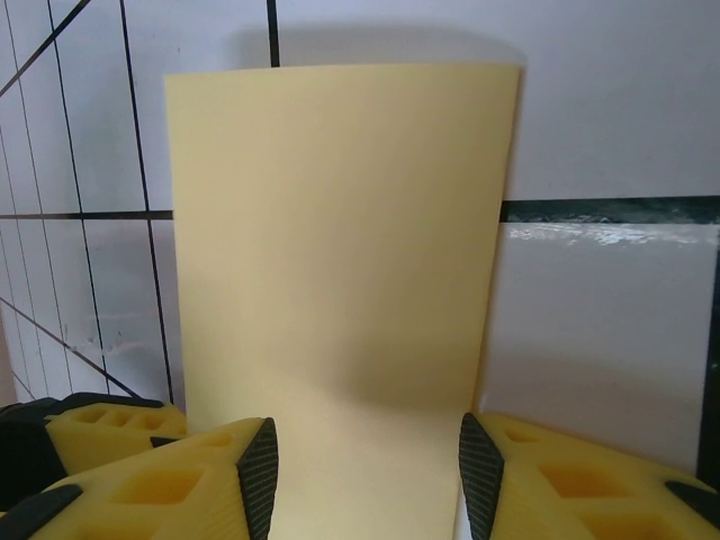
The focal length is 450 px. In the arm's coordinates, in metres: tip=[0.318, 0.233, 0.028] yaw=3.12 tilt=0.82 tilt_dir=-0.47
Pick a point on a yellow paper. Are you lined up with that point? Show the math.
Yellow paper: pixel (339, 188)
Going straight down, the gripper lands at: (410, 416)
Error right in the picture ≈ -0.014 m
Error up in the picture ≈ 0.053 m
Picture right, in the arm's axes = (cos(yaw), sin(yaw)) = (cos(3.12), sin(3.12)) = (-1.000, 0.022)
Picture up, in the arm's axes = (-sin(yaw), cos(yaw)) = (-0.022, -1.000)
Move = error right · picture right + error up · picture up = -0.014 · (-1.000, 0.022) + 0.053 · (-0.022, -1.000) = (0.013, -0.053) m
Goal = tip + move = (0.318, 0.233) + (0.013, -0.053) = (0.331, 0.180) m
Distance to move = √(0.013² + (-0.053)²) = 0.055 m
Lined up (within 0.02 m)? 0.055 ≥ 0.02, so no
